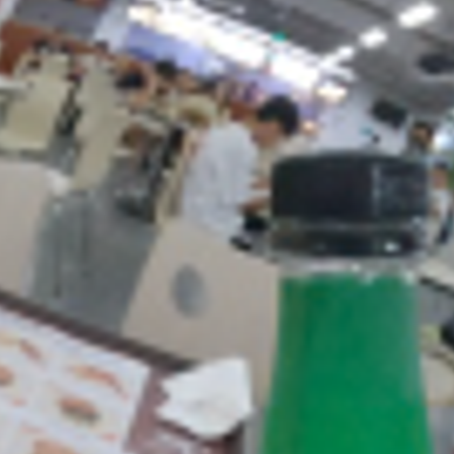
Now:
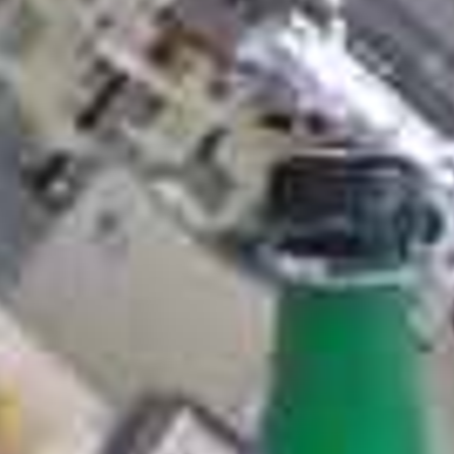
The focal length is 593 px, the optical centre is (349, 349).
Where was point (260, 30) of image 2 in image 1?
[110, 14]
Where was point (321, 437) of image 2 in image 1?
moved
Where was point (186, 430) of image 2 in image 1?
out of view
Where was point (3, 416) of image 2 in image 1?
out of view
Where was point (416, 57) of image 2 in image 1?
out of view
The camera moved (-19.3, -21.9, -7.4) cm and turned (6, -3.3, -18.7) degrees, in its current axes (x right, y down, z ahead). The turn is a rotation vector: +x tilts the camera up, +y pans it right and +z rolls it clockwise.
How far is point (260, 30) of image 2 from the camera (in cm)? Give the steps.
In image 1: (110, 14)
Lens distortion: too large to triangulate
Depth ≈ 685.3 cm
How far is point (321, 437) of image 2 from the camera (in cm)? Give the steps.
In image 1: it moved, so can't triangulate
Depth ≈ 9.4 cm
